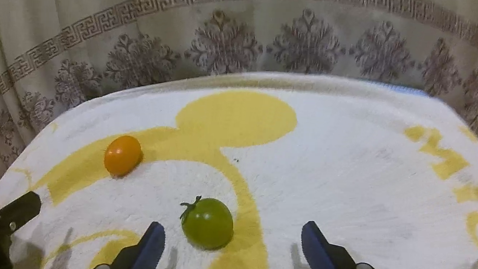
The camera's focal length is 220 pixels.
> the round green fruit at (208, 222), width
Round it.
0.03 m.
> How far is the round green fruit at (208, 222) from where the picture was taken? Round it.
0.14 m.
